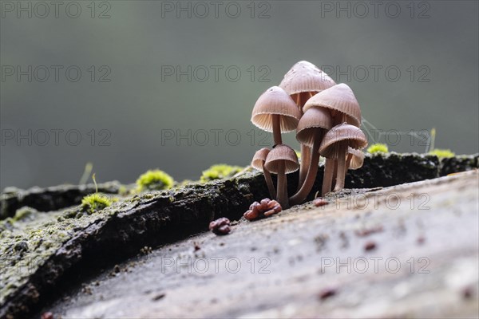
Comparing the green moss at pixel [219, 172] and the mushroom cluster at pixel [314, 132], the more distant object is the green moss.
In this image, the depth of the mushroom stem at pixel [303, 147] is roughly 308 mm.
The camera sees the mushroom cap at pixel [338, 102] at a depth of 277 mm.
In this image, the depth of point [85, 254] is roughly 249 mm.
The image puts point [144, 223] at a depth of 257 mm.
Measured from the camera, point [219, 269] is 228 mm away.
